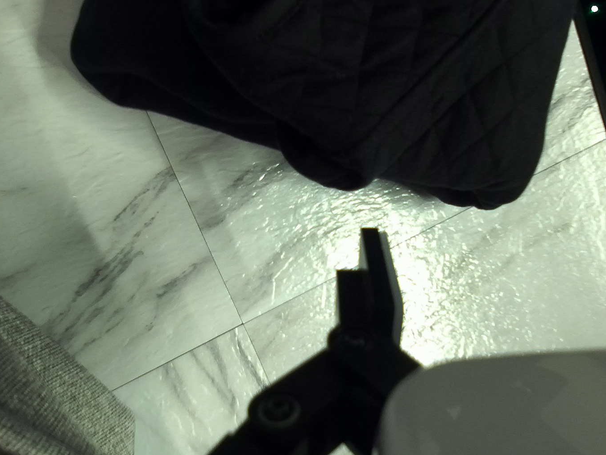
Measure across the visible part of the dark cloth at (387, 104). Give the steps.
Real size ≈ 21.4 cm
Edges: (119, 104), (548, 104)
Apparent size = 548 - 119 = 429 px
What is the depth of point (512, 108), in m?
0.23
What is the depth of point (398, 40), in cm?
19.7
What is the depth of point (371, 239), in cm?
13.2
